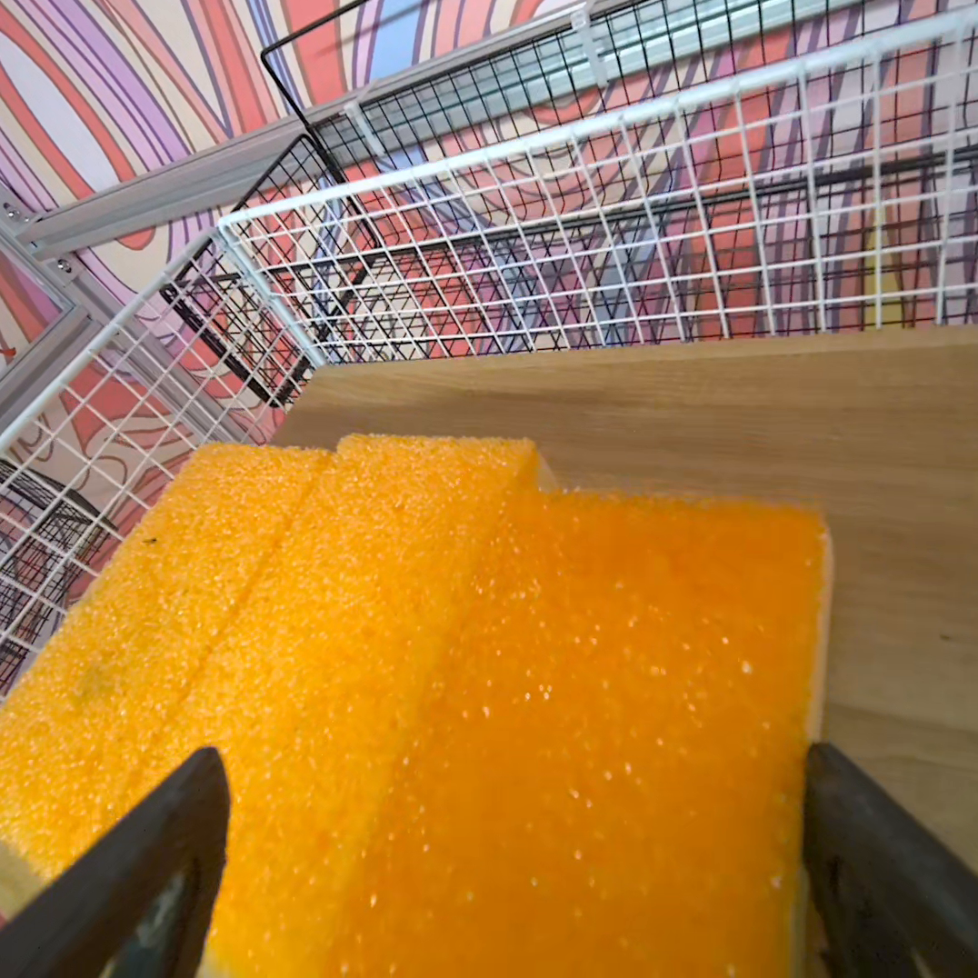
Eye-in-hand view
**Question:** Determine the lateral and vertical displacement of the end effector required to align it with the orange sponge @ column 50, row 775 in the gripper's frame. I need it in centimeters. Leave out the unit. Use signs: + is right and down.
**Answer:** [-11.5, 5.1]

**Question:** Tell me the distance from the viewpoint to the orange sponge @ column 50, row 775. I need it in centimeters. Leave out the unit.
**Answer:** 15.2

